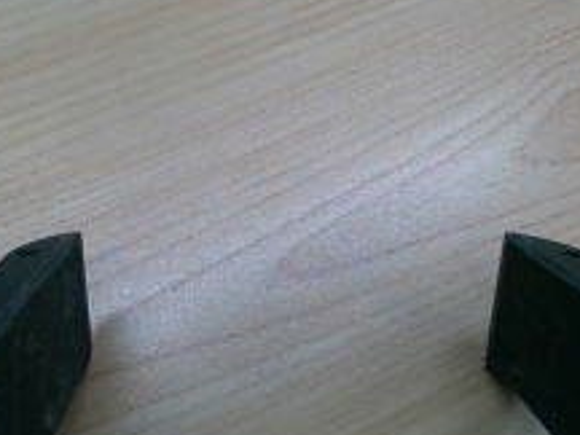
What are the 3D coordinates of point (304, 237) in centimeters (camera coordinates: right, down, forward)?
(0.3, 0.4, 11.8)

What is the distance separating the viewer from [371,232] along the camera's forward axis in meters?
0.120

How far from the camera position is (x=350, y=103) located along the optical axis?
13.7cm

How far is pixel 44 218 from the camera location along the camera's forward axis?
0.378 ft

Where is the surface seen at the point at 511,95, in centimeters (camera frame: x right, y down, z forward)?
(5.1, -2.8, 14.2)

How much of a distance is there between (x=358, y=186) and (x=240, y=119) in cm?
3.1

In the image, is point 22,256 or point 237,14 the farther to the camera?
point 237,14

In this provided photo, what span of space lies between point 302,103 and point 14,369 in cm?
9.1

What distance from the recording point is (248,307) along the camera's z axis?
0.358 ft

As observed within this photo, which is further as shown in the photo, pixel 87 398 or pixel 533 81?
pixel 533 81

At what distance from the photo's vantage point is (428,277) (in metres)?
0.116

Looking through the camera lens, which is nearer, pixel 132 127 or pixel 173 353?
pixel 173 353

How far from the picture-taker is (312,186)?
124 mm

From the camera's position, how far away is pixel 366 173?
0.127 metres

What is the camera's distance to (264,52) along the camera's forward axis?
0.143 meters

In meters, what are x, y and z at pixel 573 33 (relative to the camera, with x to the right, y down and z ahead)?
(0.070, -0.046, 0.154)

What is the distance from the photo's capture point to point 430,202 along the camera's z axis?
125 mm

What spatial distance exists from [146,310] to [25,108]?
2.30 inches

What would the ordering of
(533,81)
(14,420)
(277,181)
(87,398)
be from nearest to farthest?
1. (14,420)
2. (87,398)
3. (277,181)
4. (533,81)

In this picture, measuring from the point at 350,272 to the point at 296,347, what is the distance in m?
0.019

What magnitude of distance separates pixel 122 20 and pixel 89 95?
2.6 cm

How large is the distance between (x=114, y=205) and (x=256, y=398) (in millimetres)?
49

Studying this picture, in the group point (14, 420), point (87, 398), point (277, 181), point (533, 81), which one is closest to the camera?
point (14, 420)
